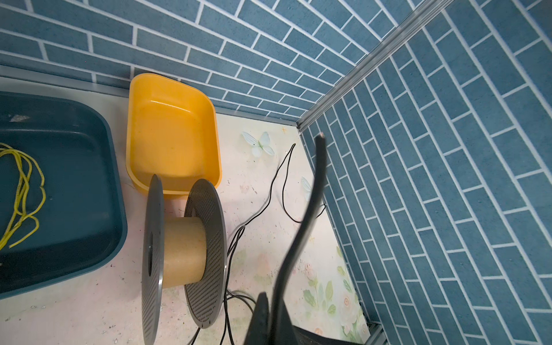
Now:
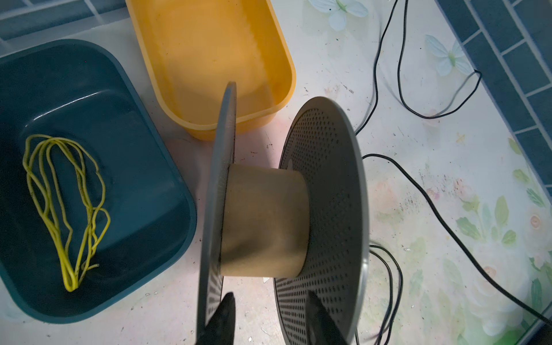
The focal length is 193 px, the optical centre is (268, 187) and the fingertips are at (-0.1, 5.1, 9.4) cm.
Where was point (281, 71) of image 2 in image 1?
[214, 169]
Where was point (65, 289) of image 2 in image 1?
out of view
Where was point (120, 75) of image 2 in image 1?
[106, 130]
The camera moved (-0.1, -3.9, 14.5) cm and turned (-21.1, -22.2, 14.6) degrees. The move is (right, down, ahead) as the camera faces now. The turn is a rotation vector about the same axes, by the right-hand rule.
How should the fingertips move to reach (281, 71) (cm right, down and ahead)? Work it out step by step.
Match in image 1: (214, 169)
Lens distortion: small, but non-square pixels can throw off triangulation
Depth by eye ≈ 26.5 cm
Right of the camera ≈ 1.7 cm
Down from the camera ≈ -14.9 cm
Offset = (right, down, depth) − fingertips = (1.7, -14.9, 26.5) − (-0.1, 5.1, 9.4) = (1.8, -20.0, 17.1) cm
Would the fingertips close on that exact spot? no
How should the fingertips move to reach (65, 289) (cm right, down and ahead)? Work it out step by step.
Match in image 1: out of view, so can't triangulate
Depth by eye ≈ 19.3 cm
Right of the camera ≈ -20.3 cm
Down from the camera ≈ 9.4 cm
Offset = (right, down, depth) − fingertips = (-20.3, 9.4, 19.3) − (-0.1, 5.1, 9.4) = (-20.2, 4.3, 9.9) cm
Would the fingertips close on that exact spot? no
